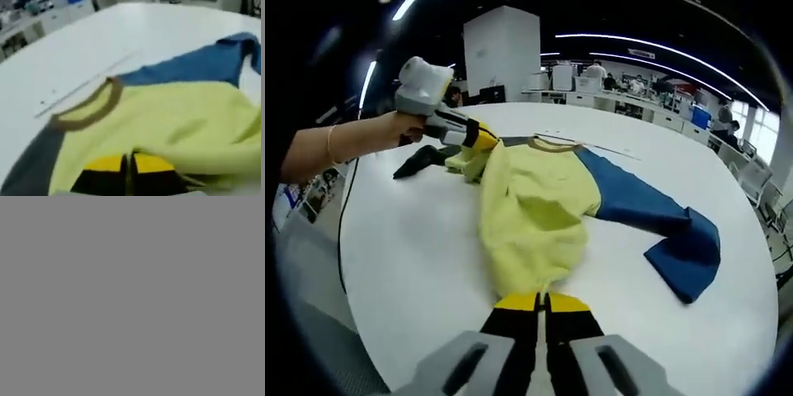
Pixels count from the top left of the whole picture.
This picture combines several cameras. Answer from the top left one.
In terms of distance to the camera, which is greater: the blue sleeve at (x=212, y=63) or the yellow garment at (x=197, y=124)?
The blue sleeve sits farther back.
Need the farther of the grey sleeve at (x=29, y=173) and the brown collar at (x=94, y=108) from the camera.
The brown collar is the farther one.
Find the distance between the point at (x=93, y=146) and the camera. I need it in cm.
The depth is 19.1 centimetres.
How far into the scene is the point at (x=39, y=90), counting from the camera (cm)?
32.0 centimetres.
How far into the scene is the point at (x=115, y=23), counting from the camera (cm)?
Its depth is about 58.5 centimetres.
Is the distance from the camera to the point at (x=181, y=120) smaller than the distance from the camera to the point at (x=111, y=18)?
yep
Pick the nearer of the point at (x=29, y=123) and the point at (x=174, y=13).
The point at (x=29, y=123) is in front.
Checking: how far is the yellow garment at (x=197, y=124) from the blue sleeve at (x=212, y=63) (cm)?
I'd say 14.5 centimetres.
